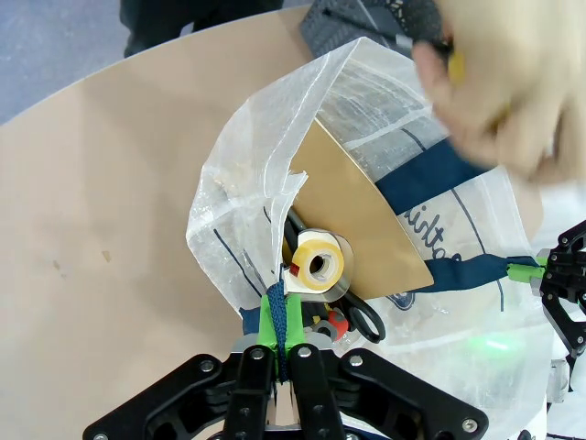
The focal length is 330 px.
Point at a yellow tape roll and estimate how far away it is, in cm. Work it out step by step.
Pixel: (320, 279)
Opposite edges: (309, 288), (325, 241)
Apparent size = sqrt((325 - 309)^2 + (288 - 241)^2) = 50 px
Physical size: about 4.7 cm
Depth = focal length * physical size / apparent size = 330 * 4.7 / 50 = 31.0 cm
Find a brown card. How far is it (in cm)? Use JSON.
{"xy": [339, 201], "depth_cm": 28.6}
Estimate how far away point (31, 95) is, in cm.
93.8
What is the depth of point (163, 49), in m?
0.335
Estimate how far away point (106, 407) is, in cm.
28.9
